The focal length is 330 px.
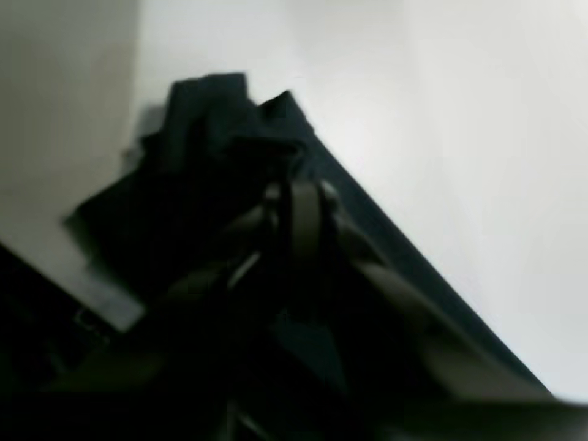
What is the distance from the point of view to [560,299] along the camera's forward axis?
0.293m

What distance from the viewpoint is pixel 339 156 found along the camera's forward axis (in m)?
0.227

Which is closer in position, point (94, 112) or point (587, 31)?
point (94, 112)

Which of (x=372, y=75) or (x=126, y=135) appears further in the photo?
(x=372, y=75)

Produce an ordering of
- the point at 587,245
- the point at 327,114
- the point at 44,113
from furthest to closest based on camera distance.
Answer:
the point at 587,245 > the point at 327,114 > the point at 44,113

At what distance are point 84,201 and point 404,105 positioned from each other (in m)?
0.224

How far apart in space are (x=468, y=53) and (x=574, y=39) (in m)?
0.164

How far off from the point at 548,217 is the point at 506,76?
0.438ft

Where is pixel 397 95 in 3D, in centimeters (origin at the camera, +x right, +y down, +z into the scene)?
(7.8, -9.5, 25.3)

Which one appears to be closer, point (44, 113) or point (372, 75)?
point (44, 113)

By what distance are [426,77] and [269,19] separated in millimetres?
131

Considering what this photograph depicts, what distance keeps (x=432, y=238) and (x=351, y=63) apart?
0.462 feet

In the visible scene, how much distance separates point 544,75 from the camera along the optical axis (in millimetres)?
321

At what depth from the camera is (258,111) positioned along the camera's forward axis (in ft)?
0.628

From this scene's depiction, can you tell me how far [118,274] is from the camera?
16.9 cm

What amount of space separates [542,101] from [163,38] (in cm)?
33.5

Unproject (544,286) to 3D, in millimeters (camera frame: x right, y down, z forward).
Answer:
(217, 57, 286)

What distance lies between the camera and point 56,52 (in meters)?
0.175

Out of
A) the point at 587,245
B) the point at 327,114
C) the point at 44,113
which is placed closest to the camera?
the point at 44,113

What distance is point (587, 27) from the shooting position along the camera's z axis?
36.1 cm

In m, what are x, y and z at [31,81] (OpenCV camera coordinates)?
(-0.135, -0.071, 0.169)

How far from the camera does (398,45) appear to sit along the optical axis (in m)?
0.260

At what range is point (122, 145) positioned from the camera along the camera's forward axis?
18.0 cm
